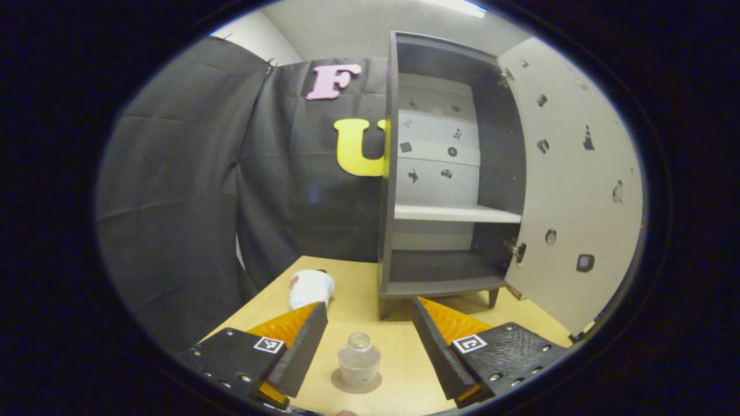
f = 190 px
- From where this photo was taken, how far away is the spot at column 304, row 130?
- approx. 761 mm
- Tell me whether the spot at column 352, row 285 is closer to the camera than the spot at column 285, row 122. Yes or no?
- yes
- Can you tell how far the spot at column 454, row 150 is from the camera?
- approx. 600 mm
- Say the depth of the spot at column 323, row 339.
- approx. 334 mm
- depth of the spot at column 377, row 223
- approx. 800 mm
